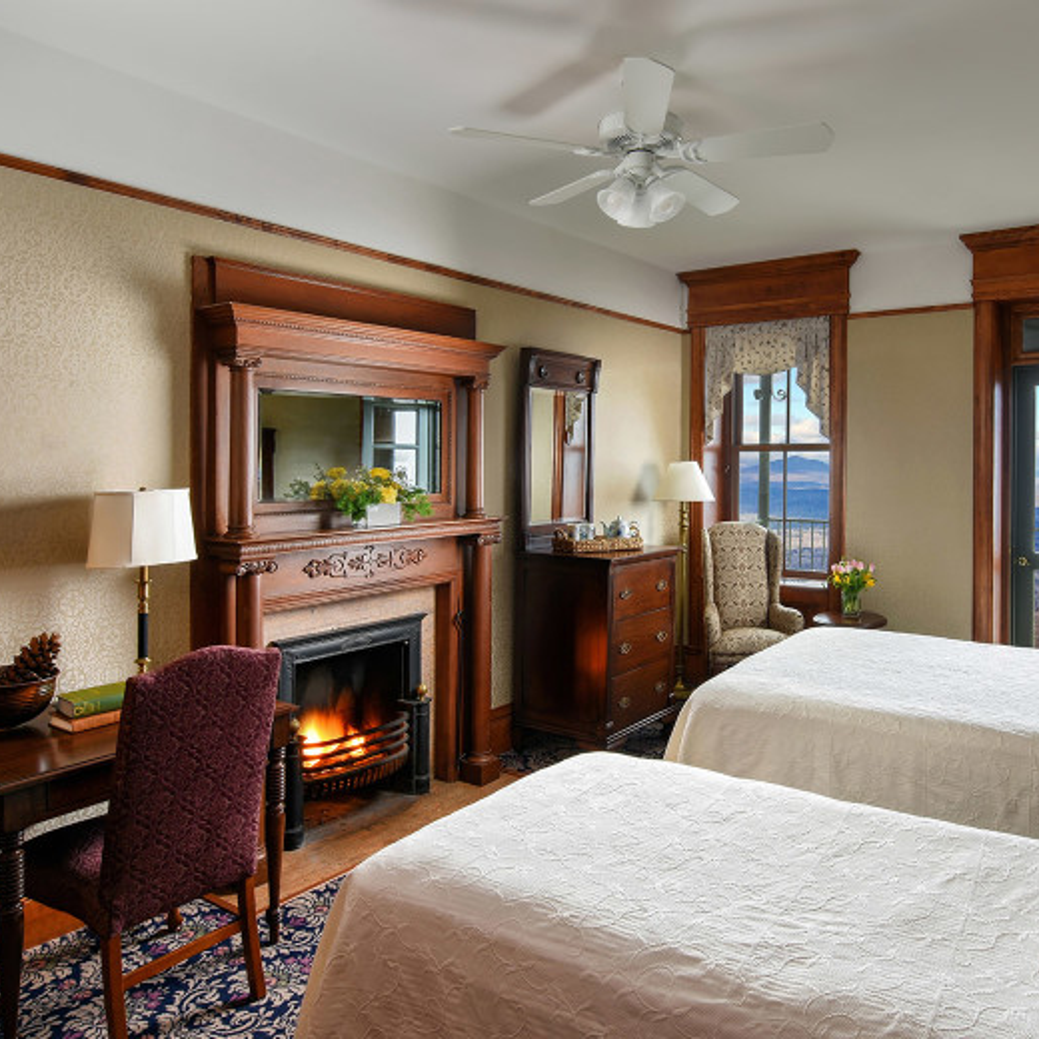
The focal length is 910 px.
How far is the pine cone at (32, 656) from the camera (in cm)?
258.2
